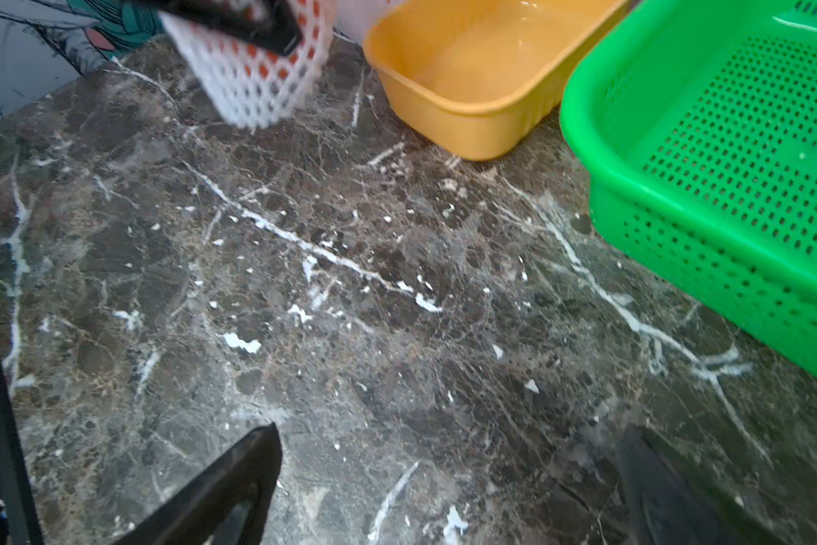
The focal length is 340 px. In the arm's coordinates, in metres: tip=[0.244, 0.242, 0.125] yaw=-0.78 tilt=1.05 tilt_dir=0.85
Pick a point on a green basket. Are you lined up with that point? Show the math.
Green basket: pixel (753, 109)
Going straight down, the gripper lands at: (469, 467)
Gap right in the picture ≈ 0.249 m
Gap up in the picture ≈ 0.245 m
Picture right, in the arm's axes = (cos(yaw), sin(yaw)) = (cos(-0.78), sin(-0.78)) = (0.711, -0.703)
Picture up, in the arm's axes = (-sin(yaw), cos(yaw)) = (0.703, 0.711)
Move = gap right × picture right + gap up × picture up = 0.249 × (0.711, -0.703) + 0.245 × (0.703, 0.711) = (0.349, -0.001) m
Target = tip + move = (0.244, 0.242) + (0.349, -0.001) = (0.593, 0.241) m
Length of the move = √(0.349² + (-0.001)²) = 0.349 m
Lined up (within 0.02 m)? 0.349 ≥ 0.02, so no
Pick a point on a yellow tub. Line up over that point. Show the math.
Yellow tub: pixel (476, 51)
Going straight down, the gripper lands at: (469, 467)
Gap right in the picture ≈ 0.019 m
Gap up in the picture ≈ 0.361 m
Picture right, in the arm's axes = (cos(yaw), sin(yaw)) = (cos(-0.78), sin(-0.78)) = (0.711, -0.703)
Picture up, in the arm's axes = (-sin(yaw), cos(yaw)) = (0.703, 0.711)
Move = gap right × picture right + gap up × picture up = 0.019 × (0.711, -0.703) + 0.361 × (0.703, 0.711) = (0.267, 0.243) m
Target = tip + move = (0.244, 0.242) + (0.267, 0.243) = (0.511, 0.485) m
Length of the move = √(0.267² + 0.243²) = 0.361 m
Lined up before moving (within 0.02 m)? 0.361 ≥ 0.02, so no
